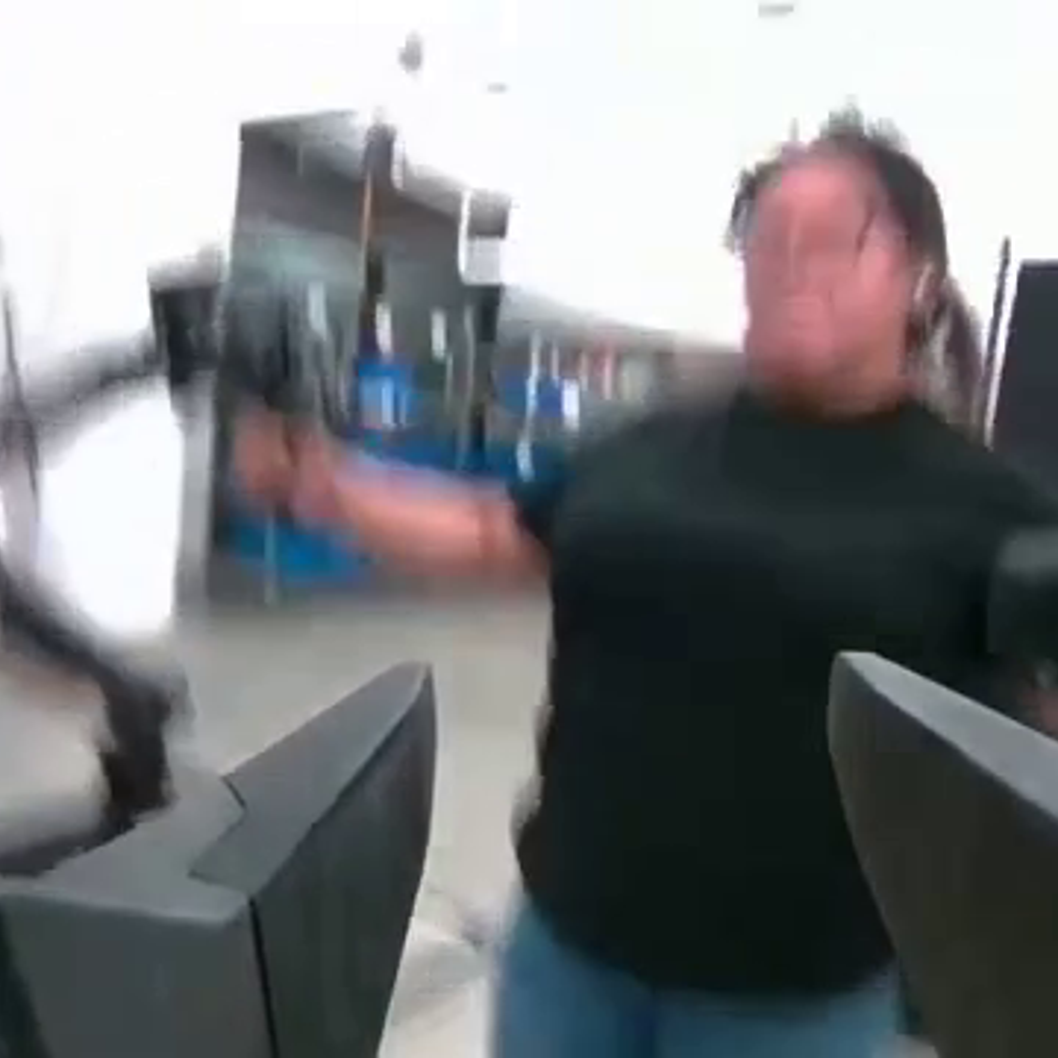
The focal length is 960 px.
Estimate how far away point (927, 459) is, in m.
0.649
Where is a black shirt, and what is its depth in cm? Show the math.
Pixel: (765, 539)
Opposite edges: (787, 415), (787, 991)
Apparent size = 991 - 415 = 576 px
Real size ≈ 40.8 cm
Depth = focal length · real size / apparent size = 960 · 40.8 / 576 = 68.0 cm
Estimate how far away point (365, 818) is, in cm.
7.9
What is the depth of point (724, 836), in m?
0.661
